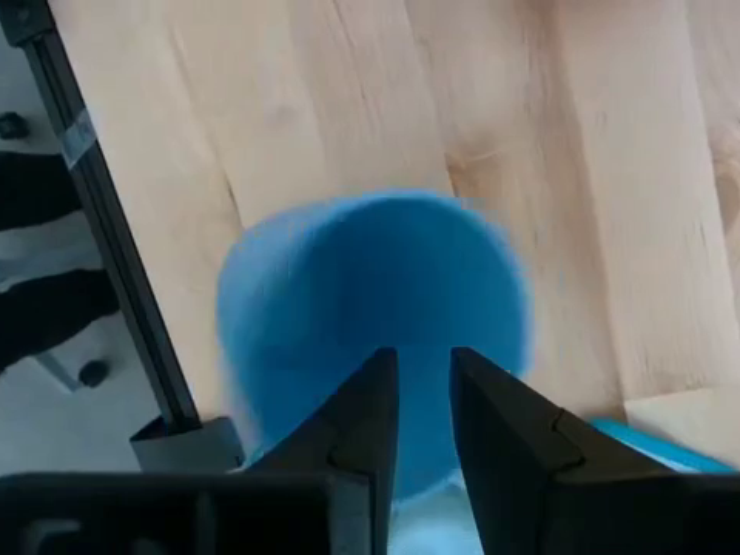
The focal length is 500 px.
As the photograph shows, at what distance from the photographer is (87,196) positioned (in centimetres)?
23.8

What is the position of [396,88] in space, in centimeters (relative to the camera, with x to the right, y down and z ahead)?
(1.1, -7.3, 19.5)

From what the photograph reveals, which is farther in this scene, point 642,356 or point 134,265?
point 134,265

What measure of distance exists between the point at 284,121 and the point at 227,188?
39 millimetres

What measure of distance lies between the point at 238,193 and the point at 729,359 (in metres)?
0.211

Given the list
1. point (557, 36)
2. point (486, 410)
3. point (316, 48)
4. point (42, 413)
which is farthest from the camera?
point (42, 413)

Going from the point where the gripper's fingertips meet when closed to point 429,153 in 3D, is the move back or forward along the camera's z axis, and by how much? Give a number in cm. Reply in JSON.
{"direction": "forward", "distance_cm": 8.9}

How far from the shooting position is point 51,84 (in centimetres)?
23.1

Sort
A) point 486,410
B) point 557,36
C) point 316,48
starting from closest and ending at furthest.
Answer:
point 486,410 < point 557,36 < point 316,48

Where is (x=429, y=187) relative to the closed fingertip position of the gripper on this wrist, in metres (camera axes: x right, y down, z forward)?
(0.010, -0.055, 0.092)

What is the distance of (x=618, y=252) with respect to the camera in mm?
190

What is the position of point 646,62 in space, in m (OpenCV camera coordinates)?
(0.098, -0.076, 0.174)

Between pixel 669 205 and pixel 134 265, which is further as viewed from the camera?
pixel 134 265

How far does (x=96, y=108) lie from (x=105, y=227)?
0.054 metres

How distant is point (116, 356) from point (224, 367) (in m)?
1.135

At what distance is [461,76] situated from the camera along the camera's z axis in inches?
7.44

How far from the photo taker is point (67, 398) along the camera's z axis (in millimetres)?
1287

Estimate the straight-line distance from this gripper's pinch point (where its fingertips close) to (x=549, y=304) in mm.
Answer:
109

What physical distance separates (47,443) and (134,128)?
1434 mm

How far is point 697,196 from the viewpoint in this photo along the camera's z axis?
0.179 metres

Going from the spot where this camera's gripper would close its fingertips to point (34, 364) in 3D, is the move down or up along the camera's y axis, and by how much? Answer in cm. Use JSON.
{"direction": "down", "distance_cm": 20.3}

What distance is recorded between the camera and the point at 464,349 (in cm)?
10.7

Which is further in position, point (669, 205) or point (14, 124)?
point (14, 124)

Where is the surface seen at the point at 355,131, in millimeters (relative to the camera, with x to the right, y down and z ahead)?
(-6, -59, 202)

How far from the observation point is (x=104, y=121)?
22.7 centimetres

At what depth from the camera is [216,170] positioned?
8.66 inches

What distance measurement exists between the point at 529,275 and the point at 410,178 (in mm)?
61
